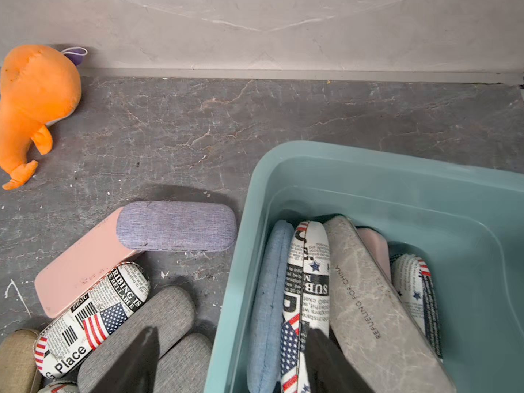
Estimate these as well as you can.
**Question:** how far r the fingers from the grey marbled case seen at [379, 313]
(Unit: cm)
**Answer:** 18.8

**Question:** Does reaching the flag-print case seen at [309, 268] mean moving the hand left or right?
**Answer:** right

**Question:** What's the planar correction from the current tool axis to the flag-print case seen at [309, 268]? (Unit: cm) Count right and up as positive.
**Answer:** 6.0, -5.1

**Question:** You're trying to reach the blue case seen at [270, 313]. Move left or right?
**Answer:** right

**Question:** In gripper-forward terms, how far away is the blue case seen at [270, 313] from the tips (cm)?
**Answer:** 9.7

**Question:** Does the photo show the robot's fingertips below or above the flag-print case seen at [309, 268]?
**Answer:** Below.

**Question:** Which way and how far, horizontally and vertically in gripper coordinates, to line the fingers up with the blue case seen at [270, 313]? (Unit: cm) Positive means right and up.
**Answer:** 3.2, -10.2

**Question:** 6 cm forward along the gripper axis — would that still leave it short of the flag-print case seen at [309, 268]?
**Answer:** Yes.

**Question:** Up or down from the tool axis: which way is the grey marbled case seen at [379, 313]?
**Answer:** down

